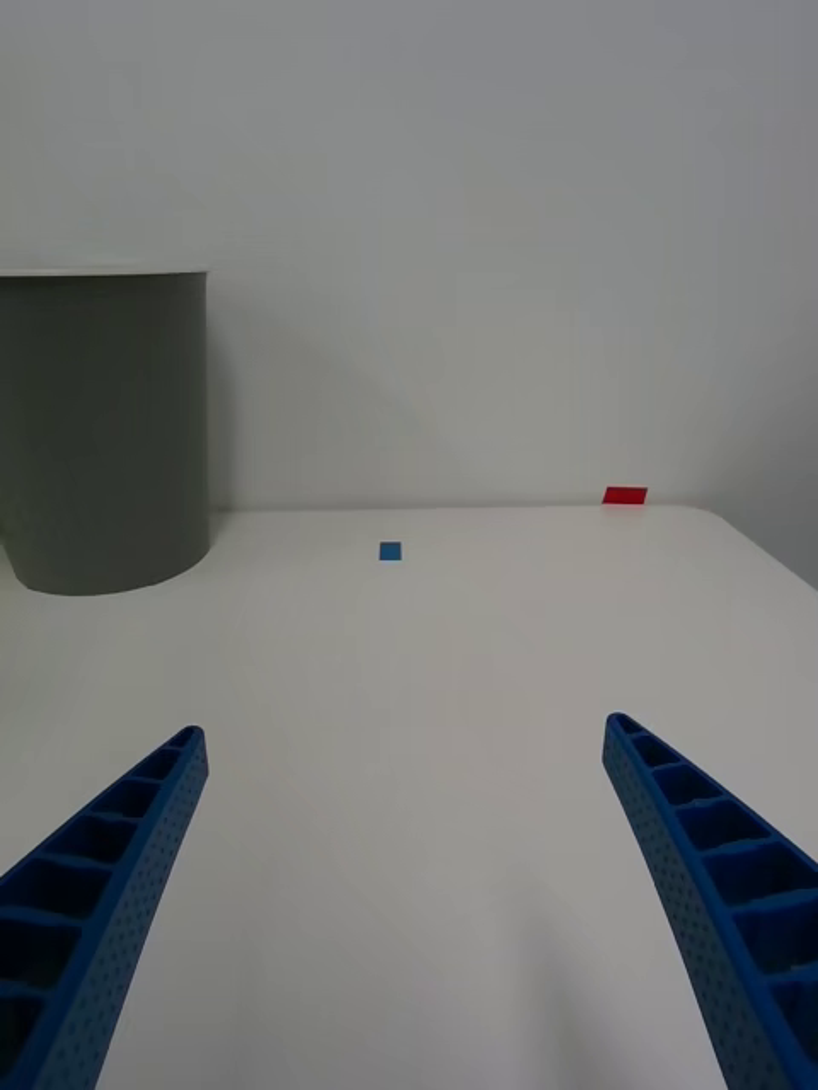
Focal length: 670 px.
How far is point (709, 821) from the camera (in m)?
0.120
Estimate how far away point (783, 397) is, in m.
0.613
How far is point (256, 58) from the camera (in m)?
0.529
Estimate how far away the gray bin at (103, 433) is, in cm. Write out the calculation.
Physical span ≈ 24.0 cm
Opposite edges: (104, 273), (104, 591)
Span in the image = 591 - 273 = 318 px
Depth = focal length * physical span / span in the image = 670 * 24.0 / 318 = 50.6 cm
